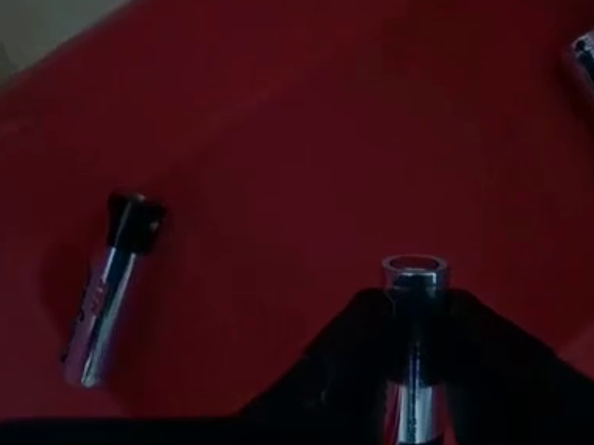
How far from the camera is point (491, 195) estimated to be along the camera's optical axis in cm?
14.0

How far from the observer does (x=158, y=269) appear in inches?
5.75

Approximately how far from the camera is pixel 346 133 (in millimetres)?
141

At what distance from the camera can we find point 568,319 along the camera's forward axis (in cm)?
14.1

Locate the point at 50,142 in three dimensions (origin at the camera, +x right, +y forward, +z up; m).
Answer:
(-0.065, 0.145, 0.021)

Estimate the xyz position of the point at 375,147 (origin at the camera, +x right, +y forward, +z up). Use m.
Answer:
(0.022, 0.141, 0.021)

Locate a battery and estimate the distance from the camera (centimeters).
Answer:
[415, 372], 9.4 centimeters

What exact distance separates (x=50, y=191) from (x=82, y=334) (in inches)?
1.56

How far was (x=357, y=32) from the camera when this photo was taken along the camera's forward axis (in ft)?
0.45

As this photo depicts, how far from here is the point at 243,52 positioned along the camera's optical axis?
0.462 ft

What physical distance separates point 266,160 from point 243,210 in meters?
0.01

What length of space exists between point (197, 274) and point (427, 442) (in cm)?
7.7

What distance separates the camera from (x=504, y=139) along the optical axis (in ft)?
0.46

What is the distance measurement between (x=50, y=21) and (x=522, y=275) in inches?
5.80

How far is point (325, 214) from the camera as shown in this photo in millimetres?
143
